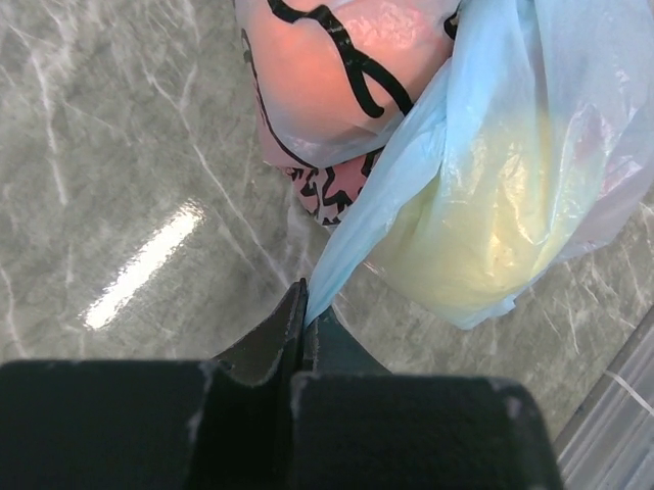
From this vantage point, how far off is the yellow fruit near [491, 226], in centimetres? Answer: 13.4 cm
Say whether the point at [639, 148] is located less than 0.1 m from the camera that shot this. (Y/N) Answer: N
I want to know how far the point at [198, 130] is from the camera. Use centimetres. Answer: 23.6 cm
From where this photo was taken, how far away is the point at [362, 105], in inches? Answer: 5.8 in
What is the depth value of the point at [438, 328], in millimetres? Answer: 278 mm
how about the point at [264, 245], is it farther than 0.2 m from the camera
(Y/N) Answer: Y
